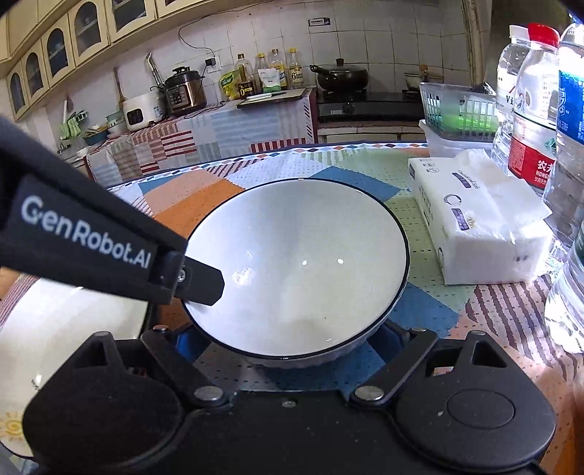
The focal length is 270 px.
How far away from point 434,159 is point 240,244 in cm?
21.2

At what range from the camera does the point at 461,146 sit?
0.861 feet

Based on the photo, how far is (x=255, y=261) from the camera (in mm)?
156

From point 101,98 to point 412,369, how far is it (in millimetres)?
2234

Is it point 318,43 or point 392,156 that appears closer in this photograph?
point 392,156

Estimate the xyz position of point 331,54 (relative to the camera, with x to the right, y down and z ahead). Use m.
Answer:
(0.237, -1.085, 1.183)

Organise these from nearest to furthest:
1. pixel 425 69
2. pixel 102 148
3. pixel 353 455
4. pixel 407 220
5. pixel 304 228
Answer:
pixel 353 455 → pixel 304 228 → pixel 407 220 → pixel 425 69 → pixel 102 148

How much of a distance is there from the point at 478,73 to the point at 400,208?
91.4 cm

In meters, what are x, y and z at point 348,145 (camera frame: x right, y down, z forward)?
(0.106, -0.190, 0.445)

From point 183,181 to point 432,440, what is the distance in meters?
0.490

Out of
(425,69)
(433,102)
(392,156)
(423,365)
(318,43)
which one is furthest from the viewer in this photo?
(318,43)

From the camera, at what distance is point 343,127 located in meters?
1.068

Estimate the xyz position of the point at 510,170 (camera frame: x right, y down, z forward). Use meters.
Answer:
(0.210, -0.079, 0.184)

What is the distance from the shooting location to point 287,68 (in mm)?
1241

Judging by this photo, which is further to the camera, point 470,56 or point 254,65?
point 254,65

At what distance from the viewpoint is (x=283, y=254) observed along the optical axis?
15.8 centimetres

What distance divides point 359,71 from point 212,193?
1154 millimetres

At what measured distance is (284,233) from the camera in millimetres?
160

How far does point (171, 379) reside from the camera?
0.060 metres

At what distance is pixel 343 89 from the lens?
112.0 centimetres

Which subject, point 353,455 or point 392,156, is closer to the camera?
point 353,455

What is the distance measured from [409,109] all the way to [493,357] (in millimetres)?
1257

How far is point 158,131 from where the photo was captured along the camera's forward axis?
114.9cm
